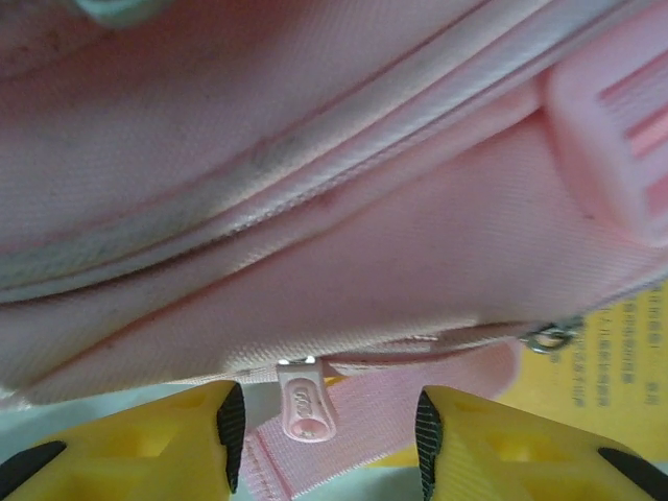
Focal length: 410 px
Let me know the depth of the spot at (498, 232).
Answer: About 7.0 cm.
What's the spatial distance between the spot at (286, 277) and the spot at (437, 299)?
Answer: About 2.7 cm.
camera to the spot at (297, 419) distance pls
Answer: About 9.4 cm.
how about the spot at (515, 444), is it farther than 4.5 cm from the camera
Yes or no?
Answer: Yes.
Would you say the spot at (437, 299) lies more than 20 cm from where the camera is? Yes or no?
Answer: No.
Report the depth value at the spot at (286, 277).
Answer: About 7.2 cm.
